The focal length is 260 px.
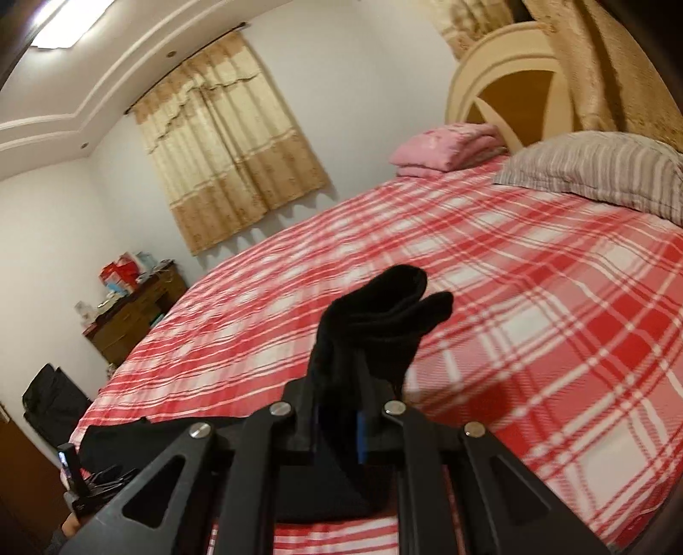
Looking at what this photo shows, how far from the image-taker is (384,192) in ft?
3.862

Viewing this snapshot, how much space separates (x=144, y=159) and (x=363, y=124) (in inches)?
90.07

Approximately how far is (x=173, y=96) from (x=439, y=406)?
2.998 m

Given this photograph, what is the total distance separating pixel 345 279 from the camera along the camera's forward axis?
54.1 centimetres

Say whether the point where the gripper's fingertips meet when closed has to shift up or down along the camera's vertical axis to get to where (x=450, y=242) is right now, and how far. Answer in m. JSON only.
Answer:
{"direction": "up", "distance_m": 0.134}

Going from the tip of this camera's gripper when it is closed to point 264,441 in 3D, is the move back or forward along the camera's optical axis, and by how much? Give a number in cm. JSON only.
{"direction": "back", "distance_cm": 6.7}

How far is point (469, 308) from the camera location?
0.273m

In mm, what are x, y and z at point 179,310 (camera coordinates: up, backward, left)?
(-83, -1052, 700)

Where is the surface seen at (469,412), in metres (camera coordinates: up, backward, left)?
(-0.093, -0.167, -0.106)

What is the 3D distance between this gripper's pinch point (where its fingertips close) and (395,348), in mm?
31

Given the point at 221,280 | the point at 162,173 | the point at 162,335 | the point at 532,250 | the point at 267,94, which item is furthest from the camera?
the point at 162,173

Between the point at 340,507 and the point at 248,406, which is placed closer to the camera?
the point at 340,507

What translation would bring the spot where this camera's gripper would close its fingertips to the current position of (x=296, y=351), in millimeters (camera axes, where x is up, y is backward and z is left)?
(-56, -270, 58)

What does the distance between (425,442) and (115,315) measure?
2.334 m

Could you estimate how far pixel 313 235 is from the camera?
3.465 feet

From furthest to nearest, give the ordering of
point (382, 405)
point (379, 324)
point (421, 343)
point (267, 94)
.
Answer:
point (267, 94) > point (421, 343) > point (379, 324) > point (382, 405)

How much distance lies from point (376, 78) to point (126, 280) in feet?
9.955

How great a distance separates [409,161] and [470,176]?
0.489 metres

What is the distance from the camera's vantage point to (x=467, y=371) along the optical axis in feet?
0.665

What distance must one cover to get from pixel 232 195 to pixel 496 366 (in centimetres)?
244.7

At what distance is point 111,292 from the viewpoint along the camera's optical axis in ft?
5.829

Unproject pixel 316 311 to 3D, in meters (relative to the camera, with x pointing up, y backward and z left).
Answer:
(-0.036, -0.478, 0.030)

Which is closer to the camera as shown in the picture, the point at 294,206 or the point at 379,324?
the point at 379,324

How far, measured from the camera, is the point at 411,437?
63mm

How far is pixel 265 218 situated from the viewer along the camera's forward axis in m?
2.346

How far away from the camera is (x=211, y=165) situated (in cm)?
203.8

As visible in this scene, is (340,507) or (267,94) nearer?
(340,507)
